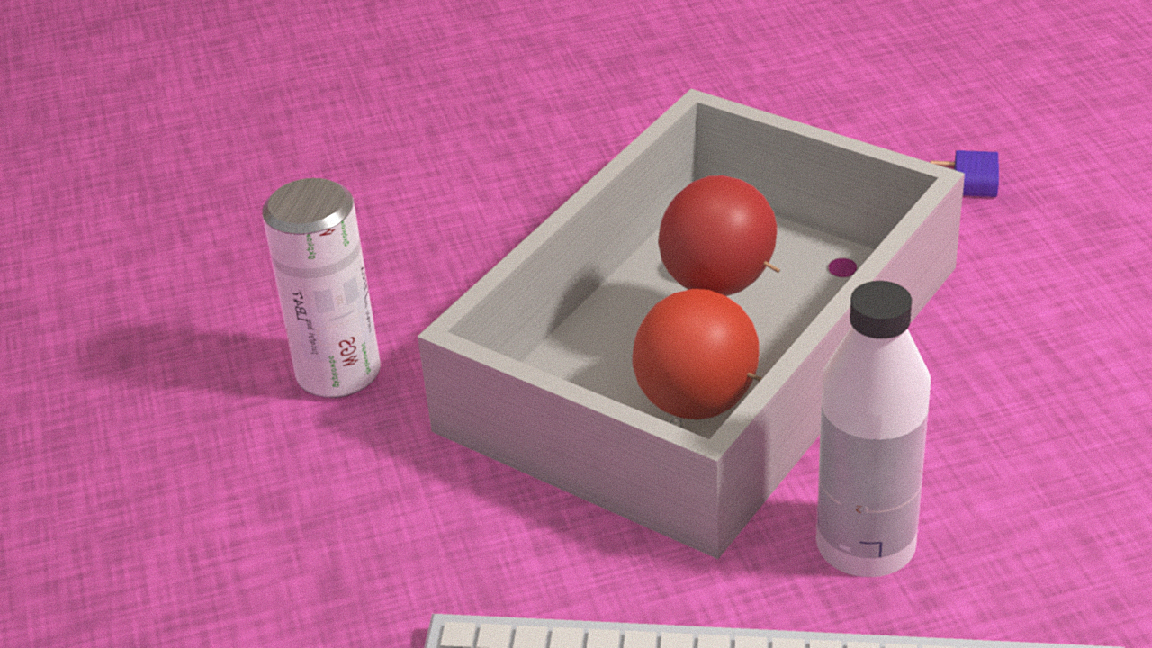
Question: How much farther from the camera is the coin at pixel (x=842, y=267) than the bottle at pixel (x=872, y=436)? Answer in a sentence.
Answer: From the viewpoint, the coin at pixel (x=842, y=267) is farther than the bottle at pixel (x=872, y=436) by approximately 266 millimeters.

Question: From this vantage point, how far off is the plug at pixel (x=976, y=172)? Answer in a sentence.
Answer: Along the camera's viewing axis, the plug at pixel (x=976, y=172) is 1246 millimeters out.

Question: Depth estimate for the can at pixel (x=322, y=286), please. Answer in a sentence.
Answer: In this image, the depth of the can at pixel (x=322, y=286) is roughly 1071 millimeters.

